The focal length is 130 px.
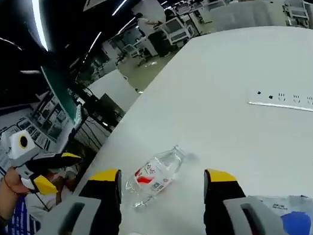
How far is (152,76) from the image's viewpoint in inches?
113.14

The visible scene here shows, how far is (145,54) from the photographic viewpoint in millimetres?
4186

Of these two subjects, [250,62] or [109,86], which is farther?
[109,86]

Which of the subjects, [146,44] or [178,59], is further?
[146,44]

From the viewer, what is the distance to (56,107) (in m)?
3.326

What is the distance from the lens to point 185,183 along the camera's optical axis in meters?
0.210

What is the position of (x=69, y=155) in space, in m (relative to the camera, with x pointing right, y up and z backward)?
(-0.182, -0.081, -0.212)

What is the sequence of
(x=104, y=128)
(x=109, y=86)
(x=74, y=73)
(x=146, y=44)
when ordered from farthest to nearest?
(x=74, y=73)
(x=146, y=44)
(x=109, y=86)
(x=104, y=128)

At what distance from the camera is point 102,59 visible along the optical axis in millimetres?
4724

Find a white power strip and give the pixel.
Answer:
(297, 102)

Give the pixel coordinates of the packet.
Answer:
(288, 214)

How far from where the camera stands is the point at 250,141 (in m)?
0.182

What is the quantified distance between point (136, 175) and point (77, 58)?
567.9cm

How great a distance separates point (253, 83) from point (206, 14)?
5310 mm

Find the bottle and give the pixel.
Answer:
(157, 173)

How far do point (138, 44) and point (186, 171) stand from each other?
468.0 cm

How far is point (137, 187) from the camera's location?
204 millimetres

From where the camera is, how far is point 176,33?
7.354 feet

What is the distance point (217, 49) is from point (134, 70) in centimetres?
420.3

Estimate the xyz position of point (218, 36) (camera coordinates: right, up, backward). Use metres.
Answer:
(0.355, 0.466, -0.555)
